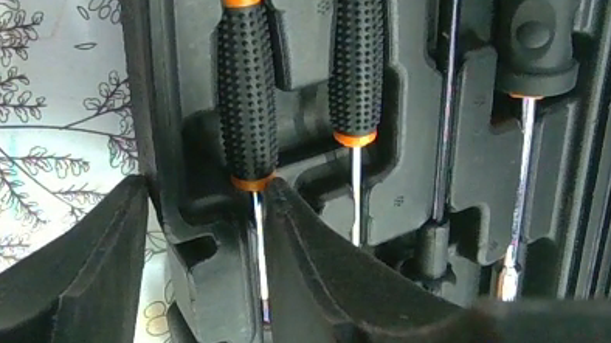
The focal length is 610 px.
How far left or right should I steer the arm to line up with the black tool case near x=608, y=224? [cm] 14 centimeters to the right, roughly.
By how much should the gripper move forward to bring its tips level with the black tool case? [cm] Something like 2 centimeters.
